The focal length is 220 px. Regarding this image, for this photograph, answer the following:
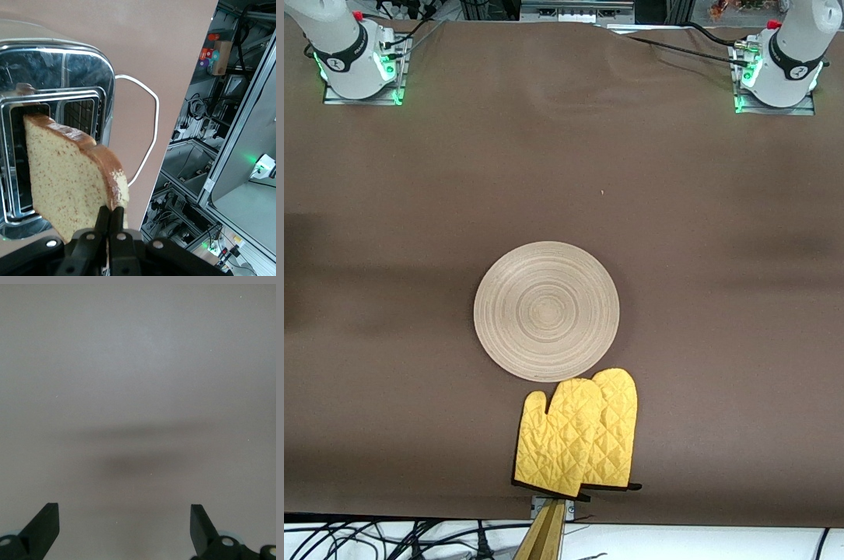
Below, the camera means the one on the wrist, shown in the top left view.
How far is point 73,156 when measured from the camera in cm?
17.1

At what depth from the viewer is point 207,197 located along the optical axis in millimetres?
1350

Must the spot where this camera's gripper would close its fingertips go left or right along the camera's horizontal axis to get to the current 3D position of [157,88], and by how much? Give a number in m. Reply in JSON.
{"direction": "right", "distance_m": 0.069}

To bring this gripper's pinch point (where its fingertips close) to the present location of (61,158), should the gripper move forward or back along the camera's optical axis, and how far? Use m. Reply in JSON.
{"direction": "forward", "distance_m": 0.021}

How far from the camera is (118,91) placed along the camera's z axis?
510 mm

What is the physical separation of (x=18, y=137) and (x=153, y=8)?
15.78 inches

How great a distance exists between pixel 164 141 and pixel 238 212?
3.445ft

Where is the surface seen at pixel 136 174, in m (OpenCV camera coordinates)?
(-0.005, 0.116, 0.708)

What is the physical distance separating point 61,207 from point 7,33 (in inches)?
6.74

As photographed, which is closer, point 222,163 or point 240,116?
point 240,116

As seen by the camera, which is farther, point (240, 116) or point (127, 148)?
point (240, 116)

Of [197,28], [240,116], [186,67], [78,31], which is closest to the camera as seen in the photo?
[78,31]

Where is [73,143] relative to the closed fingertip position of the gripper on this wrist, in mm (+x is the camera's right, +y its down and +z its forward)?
(-31, -56, 6)

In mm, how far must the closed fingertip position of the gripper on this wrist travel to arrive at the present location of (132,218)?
716

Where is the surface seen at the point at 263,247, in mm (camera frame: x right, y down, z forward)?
(708, 619, 1277)

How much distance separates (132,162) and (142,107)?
0.578 ft

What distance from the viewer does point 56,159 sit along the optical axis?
0.19 meters

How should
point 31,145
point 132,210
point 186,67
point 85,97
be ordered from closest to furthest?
point 31,145, point 85,97, point 186,67, point 132,210

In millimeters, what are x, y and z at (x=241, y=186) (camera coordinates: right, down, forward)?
(783, 363, 1710)

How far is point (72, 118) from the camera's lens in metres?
0.27

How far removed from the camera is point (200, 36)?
0.61m

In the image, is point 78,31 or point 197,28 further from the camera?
point 197,28

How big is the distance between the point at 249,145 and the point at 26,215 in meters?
1.34

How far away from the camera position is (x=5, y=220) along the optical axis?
255mm

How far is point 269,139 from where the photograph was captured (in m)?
1.58

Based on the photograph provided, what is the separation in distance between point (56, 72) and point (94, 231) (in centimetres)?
15.7

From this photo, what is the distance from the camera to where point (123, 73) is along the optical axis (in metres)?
0.49
